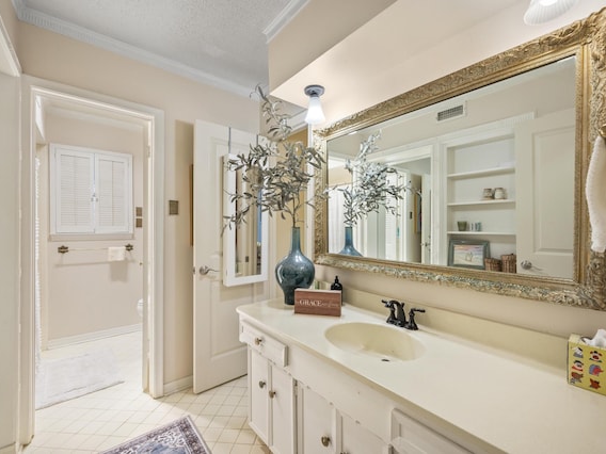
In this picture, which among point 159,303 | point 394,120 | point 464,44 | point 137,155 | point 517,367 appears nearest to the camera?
point 517,367

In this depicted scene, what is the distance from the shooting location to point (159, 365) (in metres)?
2.15

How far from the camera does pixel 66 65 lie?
182cm

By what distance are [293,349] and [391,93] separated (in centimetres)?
132

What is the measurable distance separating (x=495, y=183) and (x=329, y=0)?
44.7 inches

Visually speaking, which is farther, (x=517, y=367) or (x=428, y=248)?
(x=428, y=248)

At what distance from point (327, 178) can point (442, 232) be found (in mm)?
823

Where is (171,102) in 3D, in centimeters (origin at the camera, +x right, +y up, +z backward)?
(-98, 94, -222)

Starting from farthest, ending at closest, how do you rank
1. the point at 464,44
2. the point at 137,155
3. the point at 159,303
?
the point at 137,155 → the point at 159,303 → the point at 464,44

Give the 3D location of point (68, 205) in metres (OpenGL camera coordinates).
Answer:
(-2.46, 0.23, -3.16)

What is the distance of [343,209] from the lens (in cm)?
174

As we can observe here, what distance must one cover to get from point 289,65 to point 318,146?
0.49 meters

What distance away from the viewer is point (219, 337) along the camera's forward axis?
233cm

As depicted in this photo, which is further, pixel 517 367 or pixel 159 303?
pixel 159 303

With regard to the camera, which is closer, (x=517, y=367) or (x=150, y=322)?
(x=517, y=367)

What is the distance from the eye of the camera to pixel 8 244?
5.33ft

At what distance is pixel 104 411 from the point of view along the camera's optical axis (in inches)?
80.1

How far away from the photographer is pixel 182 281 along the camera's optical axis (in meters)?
2.26

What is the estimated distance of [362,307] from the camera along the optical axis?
156 centimetres

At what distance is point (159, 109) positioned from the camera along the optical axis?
7.05ft

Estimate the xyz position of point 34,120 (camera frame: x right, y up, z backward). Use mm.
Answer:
(-1538, 612, -1736)

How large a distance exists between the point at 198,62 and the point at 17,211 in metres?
1.49

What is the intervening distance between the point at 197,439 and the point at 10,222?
1598 millimetres
